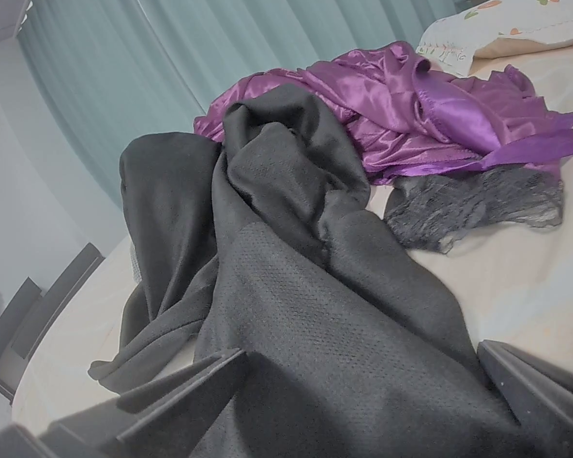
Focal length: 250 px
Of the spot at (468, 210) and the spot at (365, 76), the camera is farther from the spot at (365, 76).
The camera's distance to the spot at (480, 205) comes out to 9.5cm.
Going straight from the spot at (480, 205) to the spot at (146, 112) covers 210.8cm.
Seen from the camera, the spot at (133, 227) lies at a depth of 19.4cm.
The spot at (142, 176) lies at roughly 19.9cm from the camera.
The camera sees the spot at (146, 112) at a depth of 168.1cm.
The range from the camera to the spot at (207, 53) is 130.6cm.
